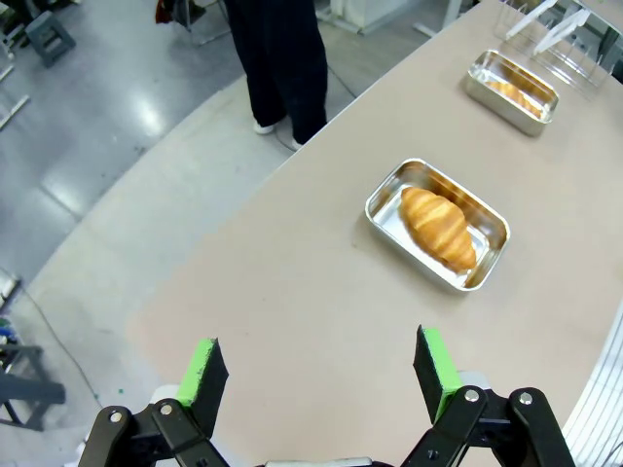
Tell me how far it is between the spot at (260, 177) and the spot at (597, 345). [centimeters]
145 centimetres.
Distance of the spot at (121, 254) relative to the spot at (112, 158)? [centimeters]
60 centimetres.
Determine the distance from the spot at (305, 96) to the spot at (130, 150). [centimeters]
111 centimetres.
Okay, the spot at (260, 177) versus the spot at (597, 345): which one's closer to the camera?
The spot at (597, 345).
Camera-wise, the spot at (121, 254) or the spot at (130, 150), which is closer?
The spot at (121, 254).
